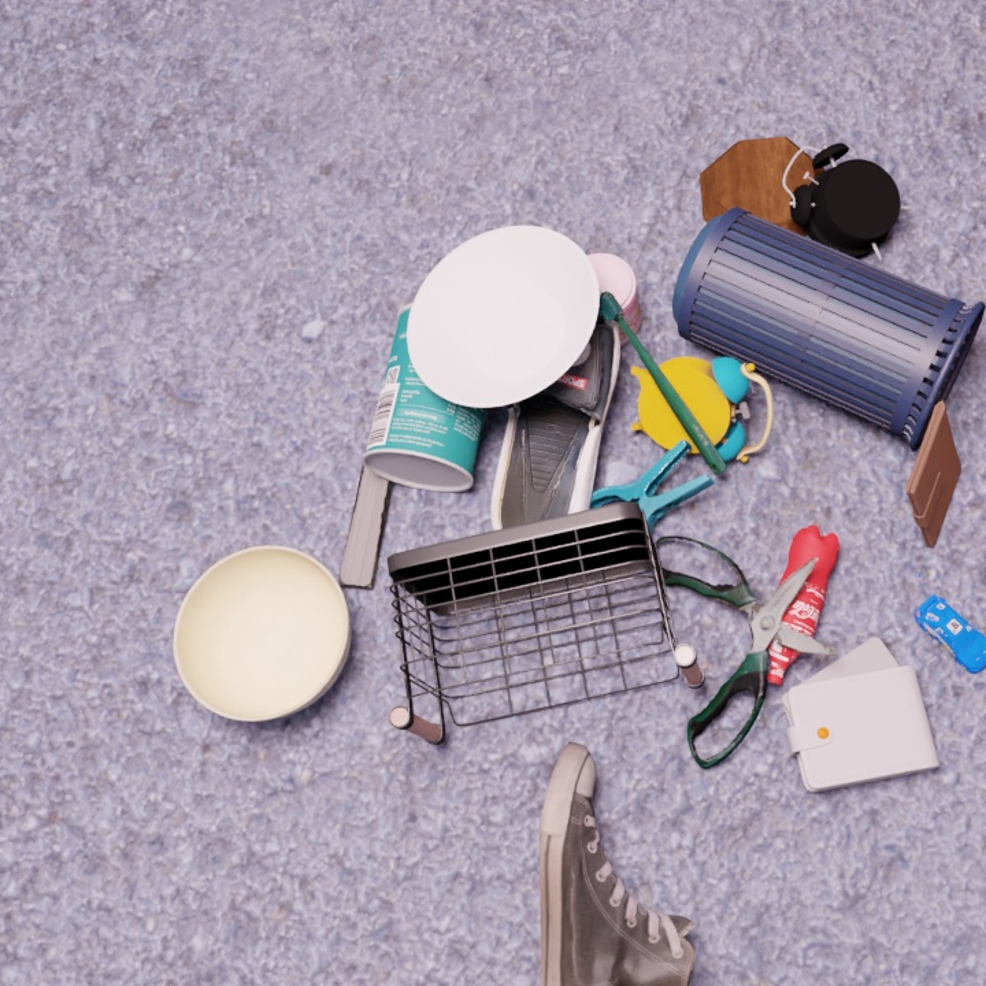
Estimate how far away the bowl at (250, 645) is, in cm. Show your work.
Edges: (173, 634), (351, 634)
True span across the view: about 15.4 cm
Apparent span = 351 - 173 = 178 px
Focal length: about 1260 px
Depth = focal length * true span / apparent span = 1260 * 15.4 / 178 = 109.0 cm
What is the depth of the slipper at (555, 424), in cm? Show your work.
Edges: (601, 318), (558, 517)
True span across the view: about 17.9 cm
Apparent span = sqrt((601 - 558)^2 + (517 - 318)^2) = 204 px
Depth = focal length * true span / apparent span = 1260 * 17.9 / 204 = 110.6 cm
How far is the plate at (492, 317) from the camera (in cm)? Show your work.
Edges: (408, 317), (598, 317)
True span across the view: about 16.3 cm
Apparent span = 598 - 408 = 190 px
Depth = focal length * true span / apparent span = 1260 * 16.3 / 190 = 108.1 cm
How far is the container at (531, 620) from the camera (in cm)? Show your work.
Edges: (399, 648), (665, 588)
True span across the view: about 22.3 cm
Apparent span = sqrt((665 - 399)^2 + (648 - 588)^2) = 273 px
Depth = focal length * true span / apparent span = 1260 * 22.3 / 273 = 102.9 cm
